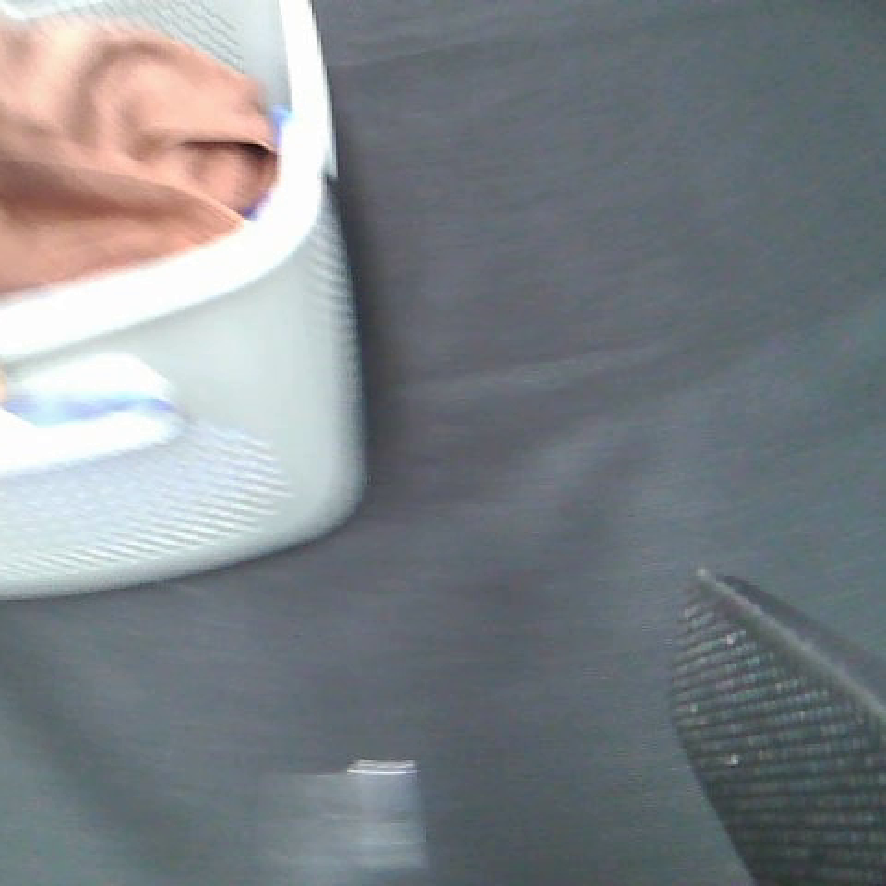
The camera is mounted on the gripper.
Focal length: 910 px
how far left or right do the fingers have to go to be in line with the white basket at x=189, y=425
Left 4.5 cm.
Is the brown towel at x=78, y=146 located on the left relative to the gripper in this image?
Yes.
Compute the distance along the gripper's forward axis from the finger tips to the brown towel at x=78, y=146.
Roughly 42.8 cm.
